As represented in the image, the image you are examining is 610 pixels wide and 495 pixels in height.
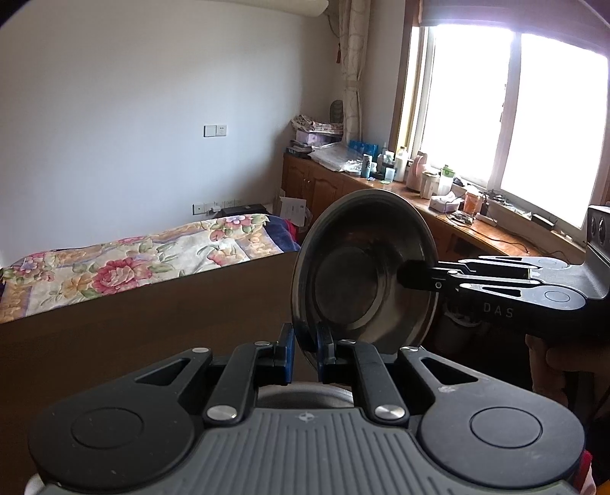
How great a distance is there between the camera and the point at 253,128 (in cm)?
189.2

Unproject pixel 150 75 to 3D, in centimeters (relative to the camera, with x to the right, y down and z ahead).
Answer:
(-100.1, -121.2, 129.8)

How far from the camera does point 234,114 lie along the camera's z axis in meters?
1.76

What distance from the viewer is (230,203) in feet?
6.91

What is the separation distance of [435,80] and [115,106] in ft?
6.80

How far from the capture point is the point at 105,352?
0.26 meters

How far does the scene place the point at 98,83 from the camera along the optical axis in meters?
1.12

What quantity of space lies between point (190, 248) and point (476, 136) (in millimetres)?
1682

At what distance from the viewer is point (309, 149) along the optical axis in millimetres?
1929

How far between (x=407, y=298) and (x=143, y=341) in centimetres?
29.3

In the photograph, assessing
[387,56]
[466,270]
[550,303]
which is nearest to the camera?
[550,303]

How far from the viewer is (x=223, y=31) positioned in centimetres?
136.2

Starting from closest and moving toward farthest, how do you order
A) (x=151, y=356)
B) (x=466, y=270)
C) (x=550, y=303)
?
(x=550, y=303) < (x=466, y=270) < (x=151, y=356)

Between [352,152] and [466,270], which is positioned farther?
[352,152]

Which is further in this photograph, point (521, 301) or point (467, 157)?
point (467, 157)

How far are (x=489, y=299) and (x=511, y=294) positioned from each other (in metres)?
0.02

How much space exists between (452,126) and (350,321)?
178.8cm

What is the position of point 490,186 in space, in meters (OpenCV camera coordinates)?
(1.039, -0.450, 1.331)

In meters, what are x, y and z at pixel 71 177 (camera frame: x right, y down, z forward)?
(-1.550, -0.579, 1.317)

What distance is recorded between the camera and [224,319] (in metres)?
0.35

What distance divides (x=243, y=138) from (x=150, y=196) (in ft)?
2.58

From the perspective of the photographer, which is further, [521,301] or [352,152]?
[352,152]

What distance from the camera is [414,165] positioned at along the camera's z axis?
140.0 centimetres
